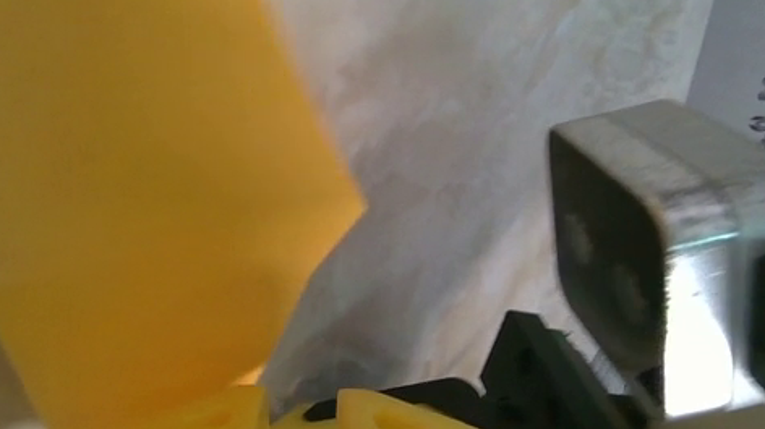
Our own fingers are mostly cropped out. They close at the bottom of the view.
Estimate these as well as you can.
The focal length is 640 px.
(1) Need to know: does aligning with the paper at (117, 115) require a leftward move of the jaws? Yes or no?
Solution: yes
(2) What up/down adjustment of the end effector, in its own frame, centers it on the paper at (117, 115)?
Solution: 4.2 cm up
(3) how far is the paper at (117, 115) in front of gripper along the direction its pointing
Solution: about 1.4 cm
